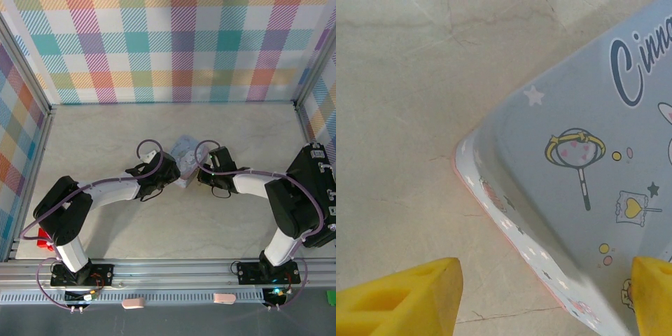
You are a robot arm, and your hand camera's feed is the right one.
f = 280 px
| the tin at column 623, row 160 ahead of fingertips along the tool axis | 20 millimetres |
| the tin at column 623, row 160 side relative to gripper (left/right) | right |
